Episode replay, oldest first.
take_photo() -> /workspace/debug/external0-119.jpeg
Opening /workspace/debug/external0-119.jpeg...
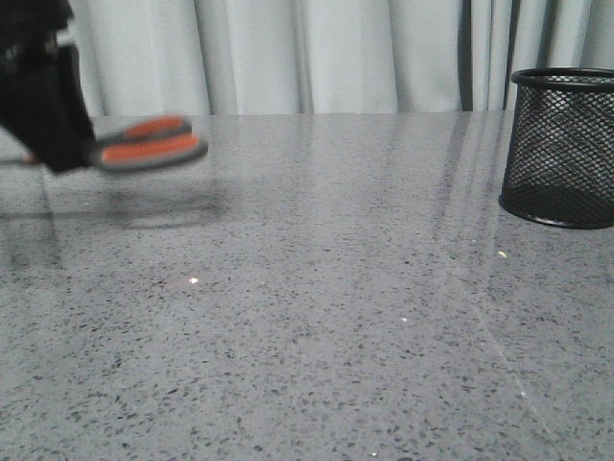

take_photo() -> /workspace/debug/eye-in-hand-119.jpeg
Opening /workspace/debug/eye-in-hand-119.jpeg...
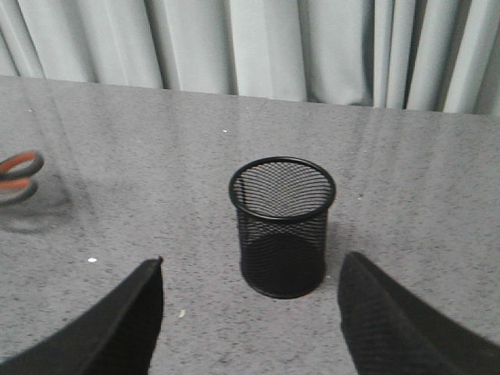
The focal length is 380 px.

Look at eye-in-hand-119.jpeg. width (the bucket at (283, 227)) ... 3 inches
